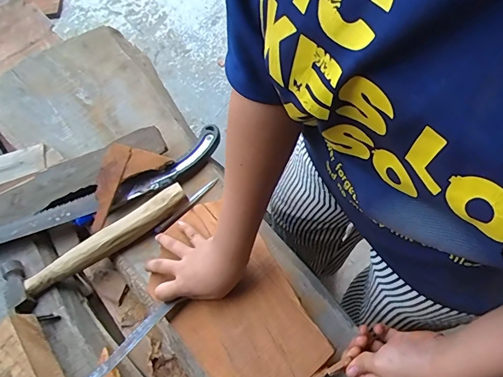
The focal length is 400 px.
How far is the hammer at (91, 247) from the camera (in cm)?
63.6
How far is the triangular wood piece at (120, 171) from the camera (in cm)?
66.5
